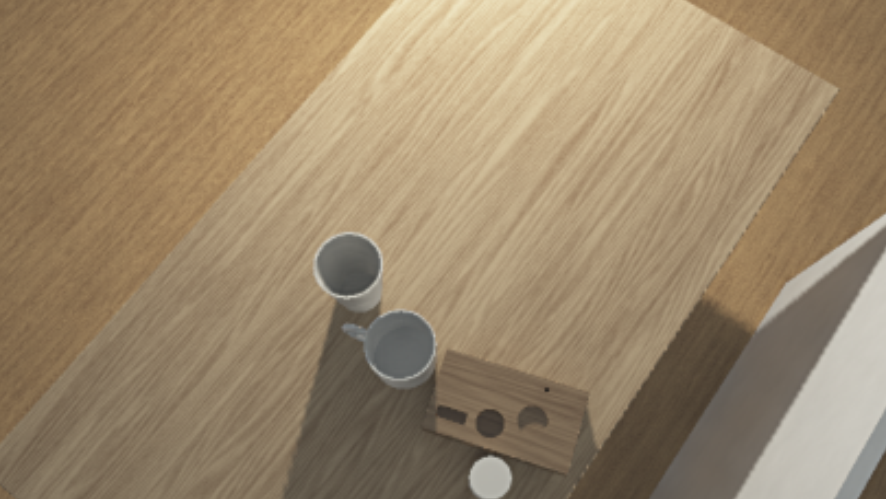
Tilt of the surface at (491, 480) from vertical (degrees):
90
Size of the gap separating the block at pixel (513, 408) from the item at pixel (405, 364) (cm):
1.0
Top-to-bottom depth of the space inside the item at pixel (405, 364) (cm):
7.8
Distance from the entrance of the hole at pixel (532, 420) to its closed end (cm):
0.8
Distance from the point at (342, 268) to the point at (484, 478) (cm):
34.5
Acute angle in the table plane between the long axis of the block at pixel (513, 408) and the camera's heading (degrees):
68
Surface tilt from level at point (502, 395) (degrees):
0
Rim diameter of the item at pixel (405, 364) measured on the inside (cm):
8.7
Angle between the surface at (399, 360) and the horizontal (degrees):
0
